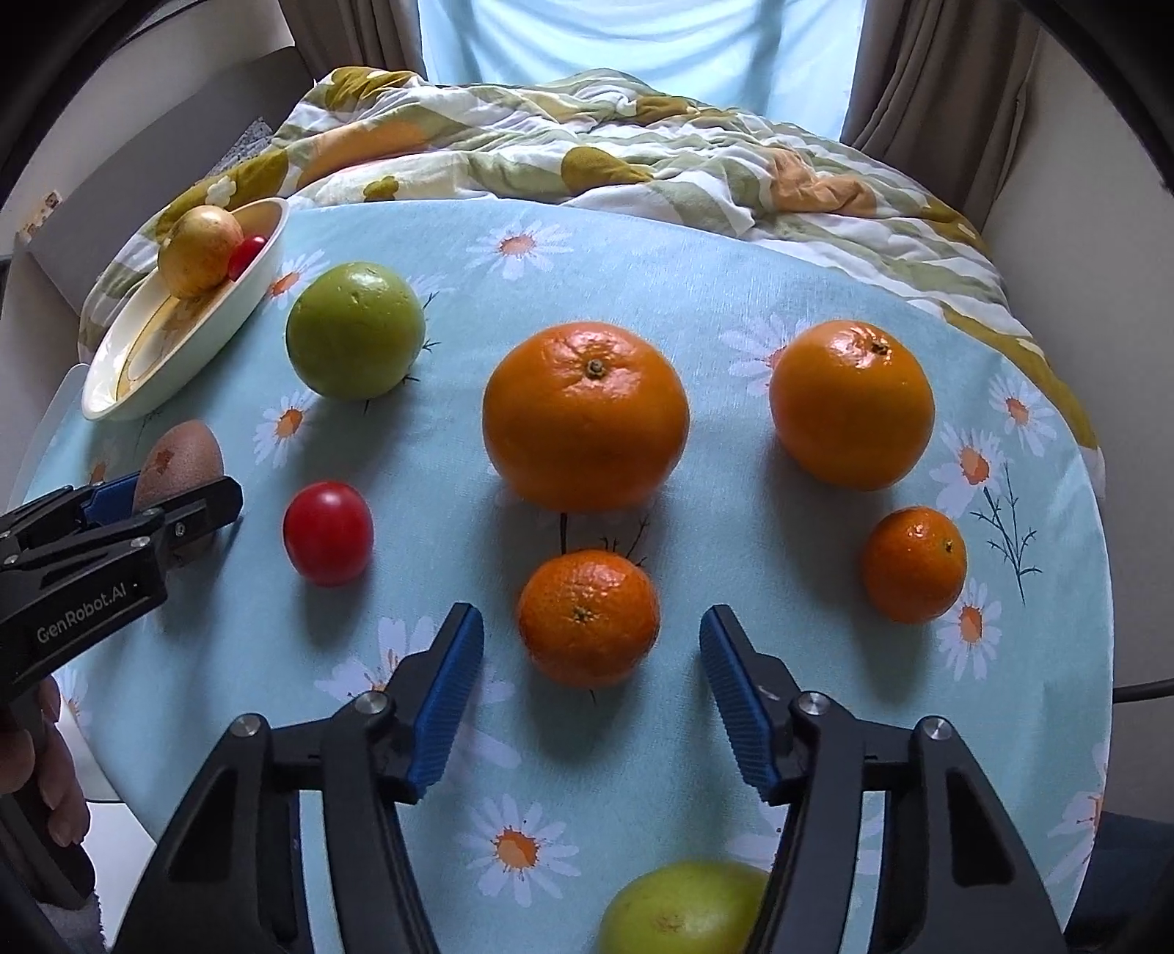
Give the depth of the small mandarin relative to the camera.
10.0 cm.
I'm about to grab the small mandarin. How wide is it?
3.4 cm.
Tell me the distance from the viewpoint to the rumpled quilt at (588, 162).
50.5 cm.
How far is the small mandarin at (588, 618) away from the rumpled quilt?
64.7 cm.
